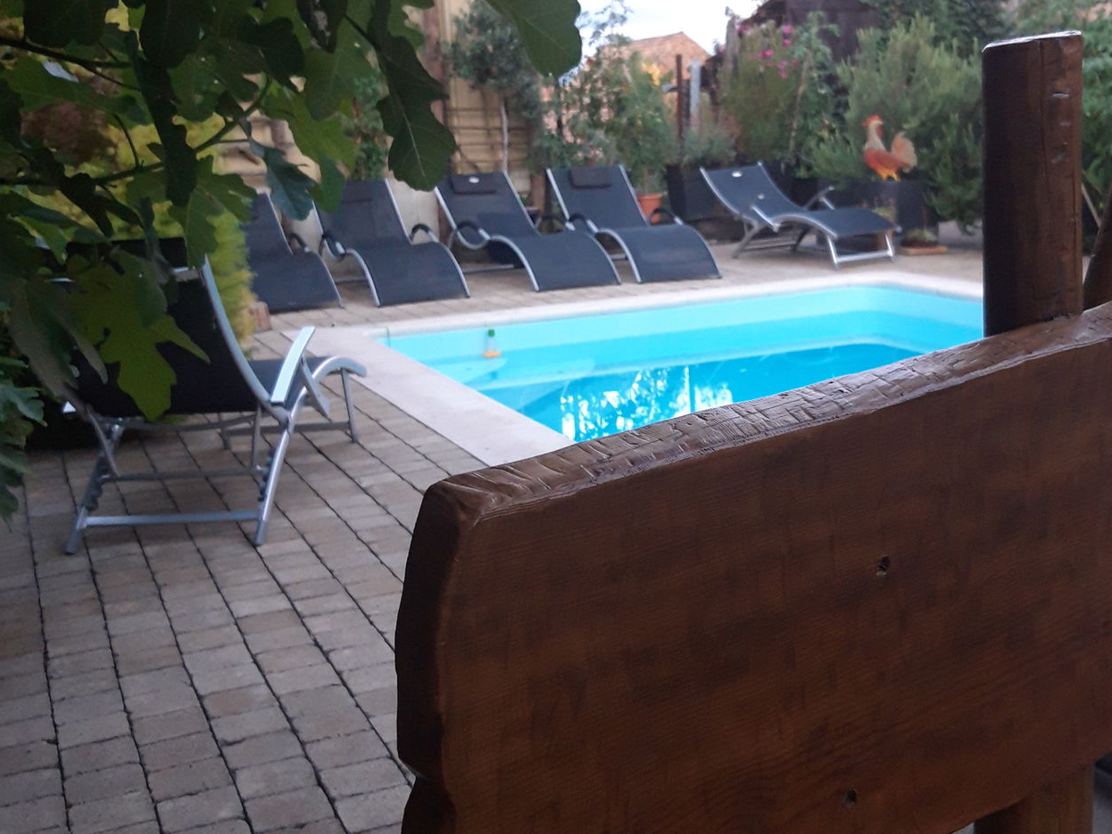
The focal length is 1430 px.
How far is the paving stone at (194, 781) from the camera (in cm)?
273.3
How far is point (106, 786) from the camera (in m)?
2.568
